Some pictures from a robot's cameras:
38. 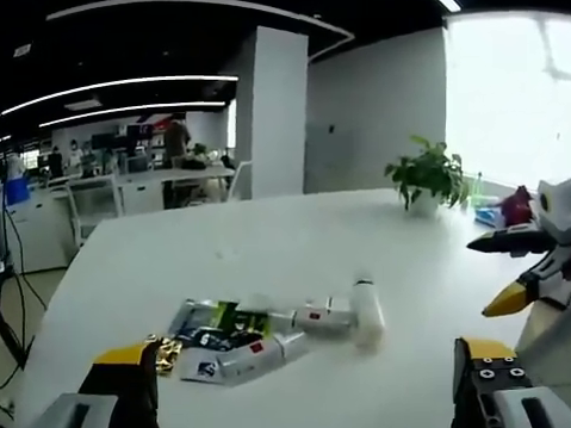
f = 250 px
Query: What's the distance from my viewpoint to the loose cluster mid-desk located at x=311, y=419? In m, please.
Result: 0.21 m
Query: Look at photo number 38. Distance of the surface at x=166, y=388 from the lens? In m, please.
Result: 0.23 m
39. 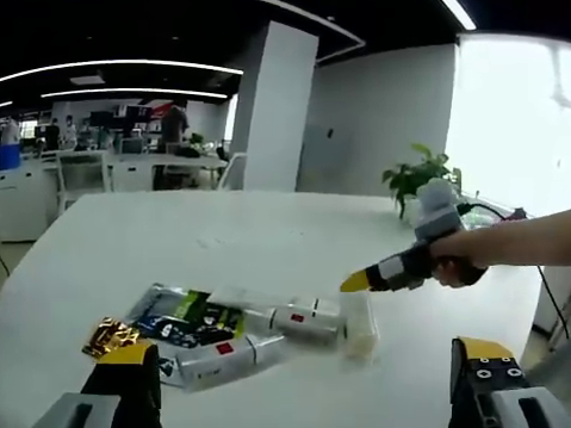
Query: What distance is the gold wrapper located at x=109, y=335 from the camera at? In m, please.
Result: 0.23 m
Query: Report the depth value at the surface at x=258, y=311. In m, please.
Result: 0.31 m
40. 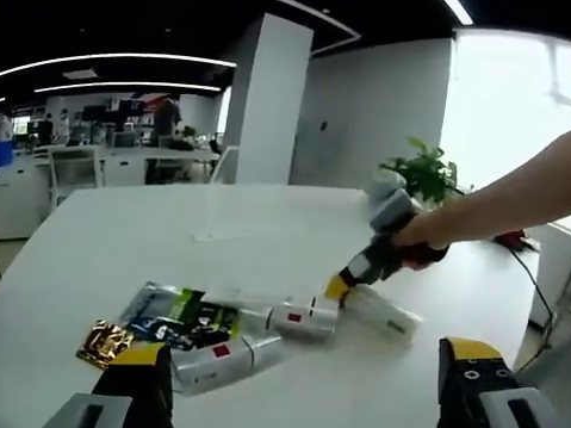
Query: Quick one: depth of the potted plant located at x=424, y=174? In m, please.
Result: 0.89 m
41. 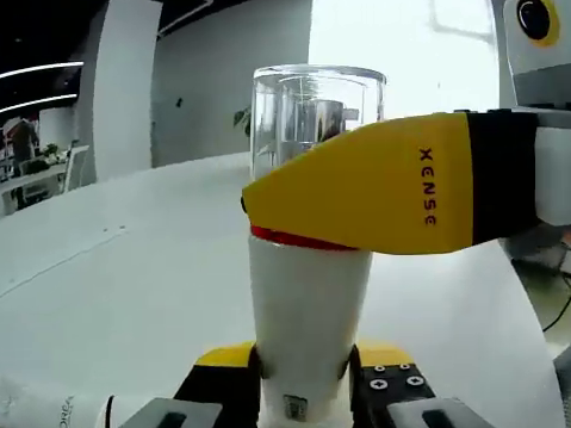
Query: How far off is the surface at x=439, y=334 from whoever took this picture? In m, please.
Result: 0.17 m
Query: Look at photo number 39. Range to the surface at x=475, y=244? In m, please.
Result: 0.23 m
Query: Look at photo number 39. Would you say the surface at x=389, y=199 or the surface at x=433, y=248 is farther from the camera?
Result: The surface at x=389, y=199
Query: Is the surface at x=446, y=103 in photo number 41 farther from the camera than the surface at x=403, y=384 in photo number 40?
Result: Yes
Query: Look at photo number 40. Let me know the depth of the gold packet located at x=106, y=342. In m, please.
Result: 0.21 m
